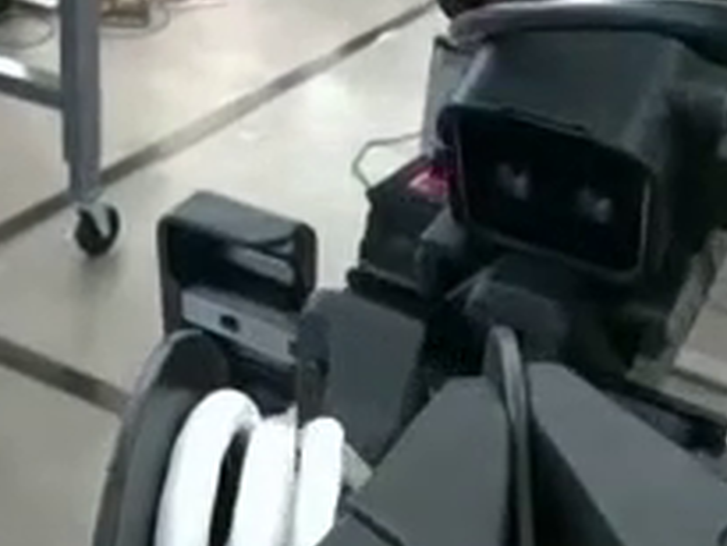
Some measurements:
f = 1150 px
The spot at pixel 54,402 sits 209 centimetres from the camera.
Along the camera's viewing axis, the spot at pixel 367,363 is 26 centimetres out.
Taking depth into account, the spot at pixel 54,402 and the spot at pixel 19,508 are 28 centimetres apart.
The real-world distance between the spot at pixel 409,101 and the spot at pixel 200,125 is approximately 69 centimetres.
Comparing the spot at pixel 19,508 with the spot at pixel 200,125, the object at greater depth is the spot at pixel 200,125.
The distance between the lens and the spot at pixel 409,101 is 352 centimetres.
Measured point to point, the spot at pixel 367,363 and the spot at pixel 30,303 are 220 centimetres apart.
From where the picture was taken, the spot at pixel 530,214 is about 25 centimetres away.
